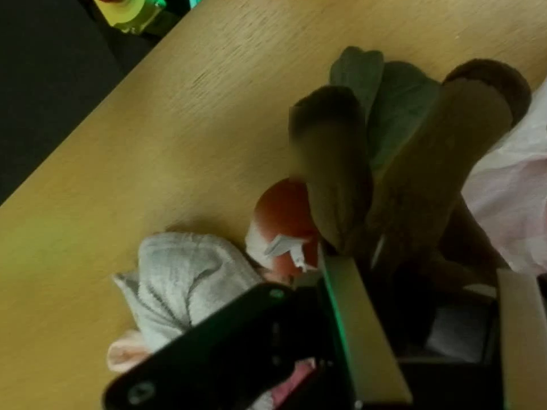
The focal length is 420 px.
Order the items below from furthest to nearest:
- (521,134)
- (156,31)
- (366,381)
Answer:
(156,31) > (521,134) > (366,381)

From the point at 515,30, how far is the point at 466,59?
33 millimetres

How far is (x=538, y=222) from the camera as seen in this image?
28.8cm

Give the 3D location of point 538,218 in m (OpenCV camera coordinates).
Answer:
(0.182, 0.009, 0.288)

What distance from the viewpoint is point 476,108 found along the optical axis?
0.124 meters

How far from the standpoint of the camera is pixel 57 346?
20.64 inches

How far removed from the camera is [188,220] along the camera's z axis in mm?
412

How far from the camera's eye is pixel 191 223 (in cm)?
41.1

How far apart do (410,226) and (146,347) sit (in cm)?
37.7

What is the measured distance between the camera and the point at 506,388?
7.3 cm

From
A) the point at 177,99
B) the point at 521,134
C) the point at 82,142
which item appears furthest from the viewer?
the point at 82,142

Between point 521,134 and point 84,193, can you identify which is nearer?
point 521,134

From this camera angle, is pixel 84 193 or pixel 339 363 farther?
pixel 84 193

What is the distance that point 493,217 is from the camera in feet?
0.963

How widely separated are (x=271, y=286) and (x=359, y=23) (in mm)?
262

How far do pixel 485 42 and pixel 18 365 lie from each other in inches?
25.57

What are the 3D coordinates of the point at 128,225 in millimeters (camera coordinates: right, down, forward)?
(-153, 21, 442)

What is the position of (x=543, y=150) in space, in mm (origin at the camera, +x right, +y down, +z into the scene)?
(171, -35, 266)

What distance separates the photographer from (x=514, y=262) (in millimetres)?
297

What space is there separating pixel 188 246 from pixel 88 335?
0.229m

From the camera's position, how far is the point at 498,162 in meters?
0.284

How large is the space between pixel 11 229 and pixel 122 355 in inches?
8.39

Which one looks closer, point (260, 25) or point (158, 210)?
point (260, 25)
